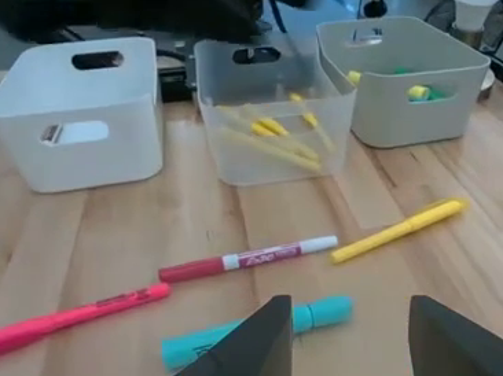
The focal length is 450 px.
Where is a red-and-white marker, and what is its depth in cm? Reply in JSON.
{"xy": [204, 268], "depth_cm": 32.5}
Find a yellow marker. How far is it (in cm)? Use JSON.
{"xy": [445, 207], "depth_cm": 37.3}
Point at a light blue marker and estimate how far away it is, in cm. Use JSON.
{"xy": [326, 312], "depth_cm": 28.5}
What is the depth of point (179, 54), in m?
0.658
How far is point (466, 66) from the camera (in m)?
0.471
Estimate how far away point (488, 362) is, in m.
0.071
